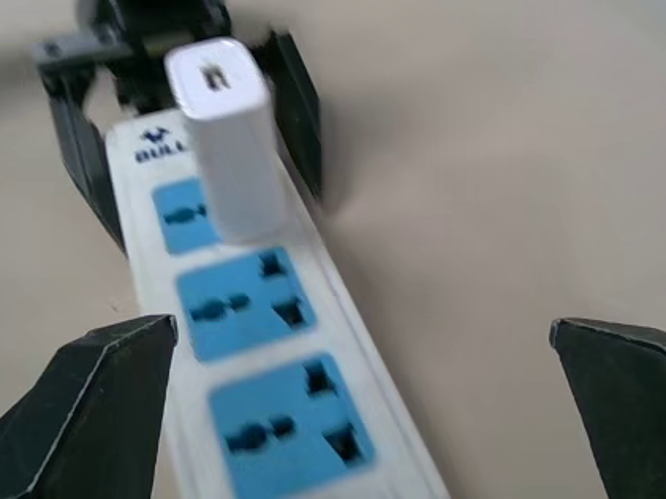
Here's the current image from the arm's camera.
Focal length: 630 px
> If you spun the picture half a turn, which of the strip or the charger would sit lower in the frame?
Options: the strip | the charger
the charger
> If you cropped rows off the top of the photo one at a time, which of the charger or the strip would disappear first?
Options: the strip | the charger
the charger
